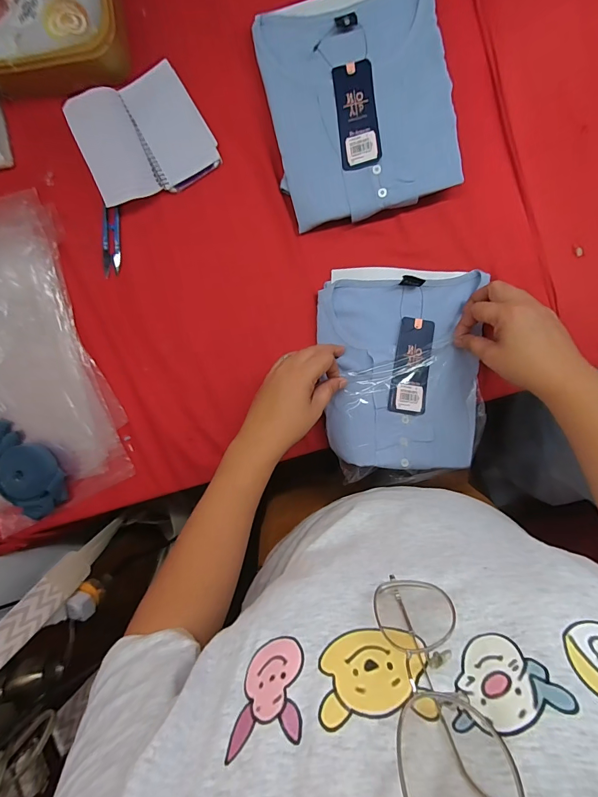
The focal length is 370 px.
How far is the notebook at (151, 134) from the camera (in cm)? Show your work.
Edge pixels: (100, 87), (150, 197)
Physical size ≈ 15.4 cm
Size in the image = √((150 - 100)² + (197 - 87)²) = 121 px
Distance = focal length × physical size / size in the image = 370 × 15.4 / 121 = 47.1 cm
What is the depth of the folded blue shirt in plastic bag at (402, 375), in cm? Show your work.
Edge pixels: (407, 269), (407, 480)
Physical size ≈ 27.2 cm
Size in the image = 480 - 269 = 211 px
Distance = focal length × physical size / size in the image = 370 × 27.2 / 211 = 47.7 cm
